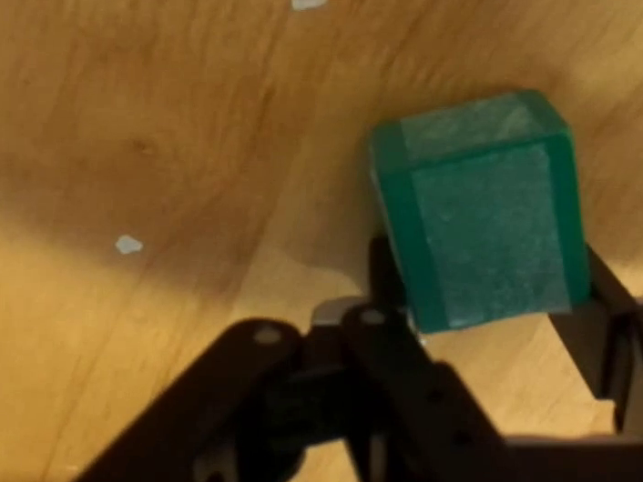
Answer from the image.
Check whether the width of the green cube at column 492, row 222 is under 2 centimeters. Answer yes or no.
no

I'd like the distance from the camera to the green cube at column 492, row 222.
~5.2 inches

